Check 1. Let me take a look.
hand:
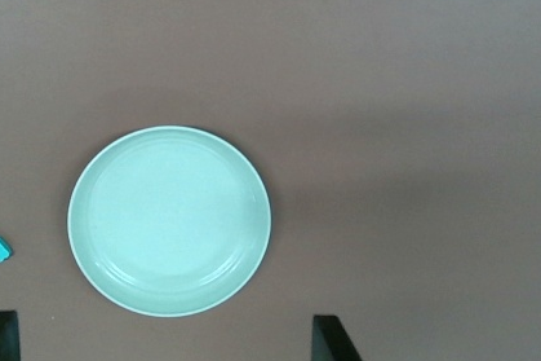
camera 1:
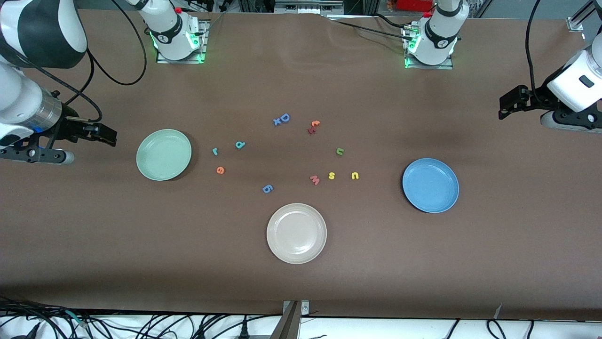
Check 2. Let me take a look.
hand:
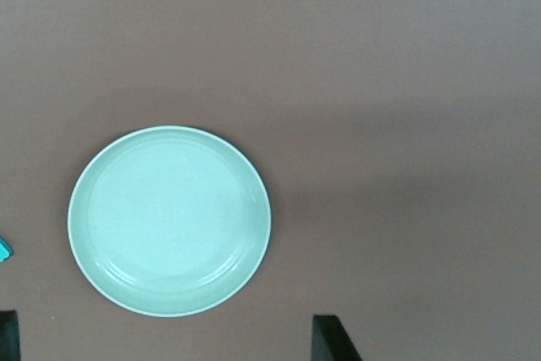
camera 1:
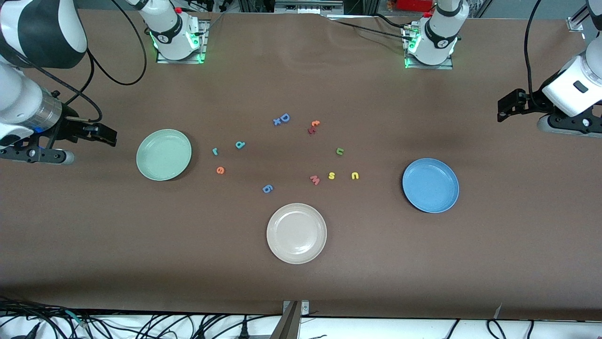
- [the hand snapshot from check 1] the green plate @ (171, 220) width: 7.8 inches
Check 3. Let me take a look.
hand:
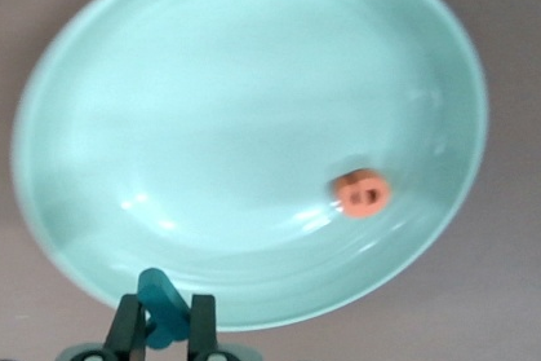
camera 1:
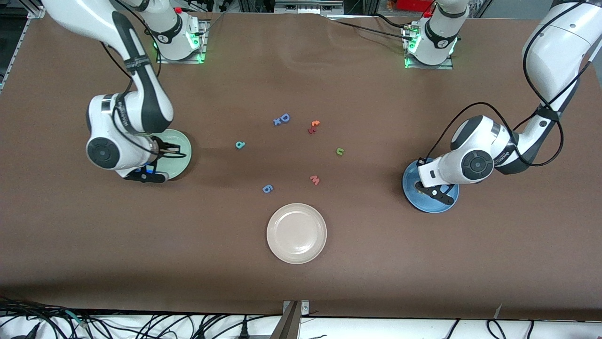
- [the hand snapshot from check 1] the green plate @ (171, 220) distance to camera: 20.1 inches
